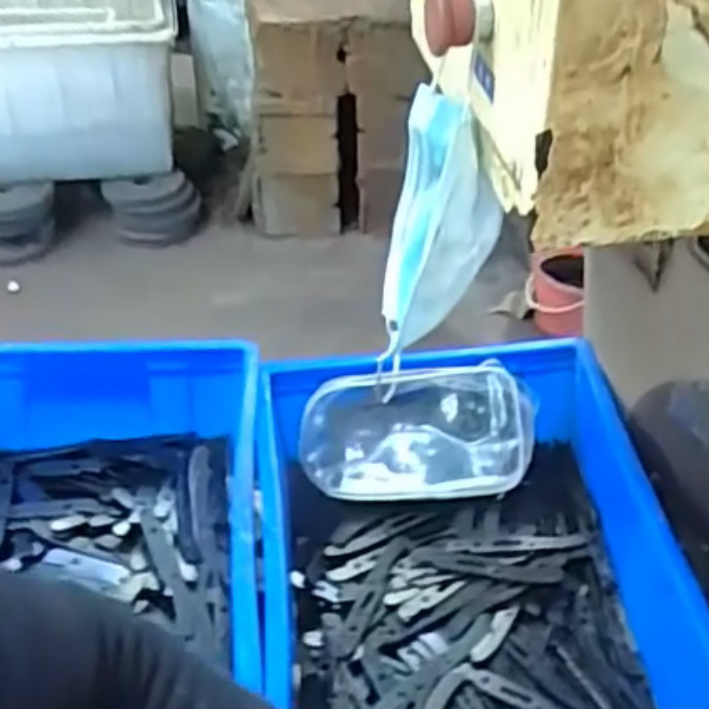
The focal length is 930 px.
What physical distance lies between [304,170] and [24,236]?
65.8 centimetres

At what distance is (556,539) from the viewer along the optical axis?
772mm

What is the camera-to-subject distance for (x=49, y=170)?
2.170 metres

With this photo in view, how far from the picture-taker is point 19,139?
2.120 metres

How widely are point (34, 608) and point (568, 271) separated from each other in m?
1.698

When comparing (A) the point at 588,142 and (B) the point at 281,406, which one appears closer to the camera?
(A) the point at 588,142

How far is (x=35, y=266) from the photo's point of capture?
2.191m

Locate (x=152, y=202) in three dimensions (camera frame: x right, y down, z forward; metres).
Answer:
(-0.460, -0.349, 2.199)

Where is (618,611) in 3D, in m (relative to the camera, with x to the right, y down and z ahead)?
(0.211, 0.205, 0.730)

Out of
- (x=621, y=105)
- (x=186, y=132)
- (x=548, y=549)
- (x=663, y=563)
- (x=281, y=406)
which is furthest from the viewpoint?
(x=186, y=132)

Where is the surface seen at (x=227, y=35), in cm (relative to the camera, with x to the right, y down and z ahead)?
(-31.2, -79.3, 236.6)

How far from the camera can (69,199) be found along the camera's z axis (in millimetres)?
2215

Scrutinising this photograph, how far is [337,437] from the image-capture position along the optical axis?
81.0cm

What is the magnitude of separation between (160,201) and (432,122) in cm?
172.1

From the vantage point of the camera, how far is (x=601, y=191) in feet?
1.512

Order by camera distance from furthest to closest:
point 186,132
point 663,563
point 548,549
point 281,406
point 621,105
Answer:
point 186,132 > point 281,406 > point 548,549 > point 663,563 > point 621,105

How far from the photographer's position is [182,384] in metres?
0.865

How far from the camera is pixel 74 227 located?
2205 mm

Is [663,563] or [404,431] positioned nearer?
[663,563]

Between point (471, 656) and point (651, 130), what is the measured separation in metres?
0.427

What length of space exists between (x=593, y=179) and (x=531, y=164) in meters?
0.032

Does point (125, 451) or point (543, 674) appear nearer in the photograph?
point (543, 674)

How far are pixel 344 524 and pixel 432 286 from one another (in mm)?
299
